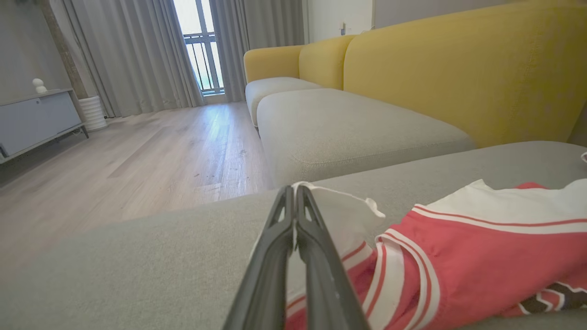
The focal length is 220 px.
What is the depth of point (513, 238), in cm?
18.6
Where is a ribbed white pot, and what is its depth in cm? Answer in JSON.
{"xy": [92, 112], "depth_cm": 241.5}
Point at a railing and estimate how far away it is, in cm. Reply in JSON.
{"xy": [204, 59], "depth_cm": 324.1}
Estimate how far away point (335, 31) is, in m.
2.21
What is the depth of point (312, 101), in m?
1.02
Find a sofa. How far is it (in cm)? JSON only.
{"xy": [358, 133], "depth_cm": 62.6}
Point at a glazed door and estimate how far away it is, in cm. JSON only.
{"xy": [202, 27], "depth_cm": 306.0}
